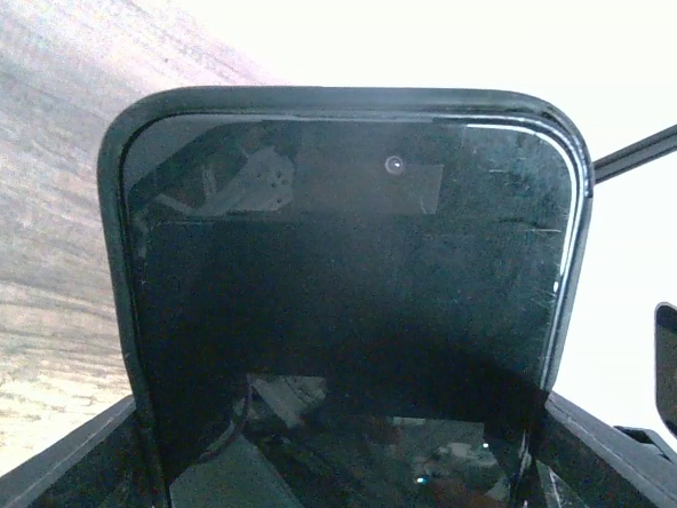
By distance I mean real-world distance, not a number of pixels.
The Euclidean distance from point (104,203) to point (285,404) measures 4.6 centimeters.
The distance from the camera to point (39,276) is 25.5 centimeters.
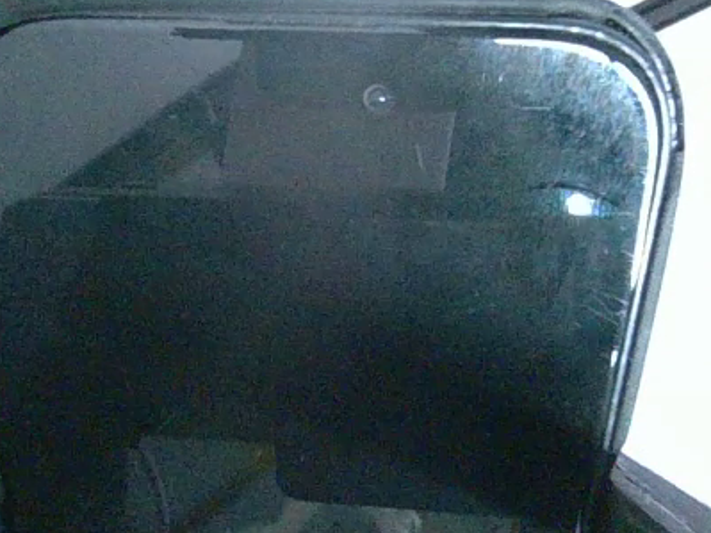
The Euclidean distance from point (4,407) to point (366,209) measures 4.7 centimeters.
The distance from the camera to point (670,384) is 68.7 centimeters.
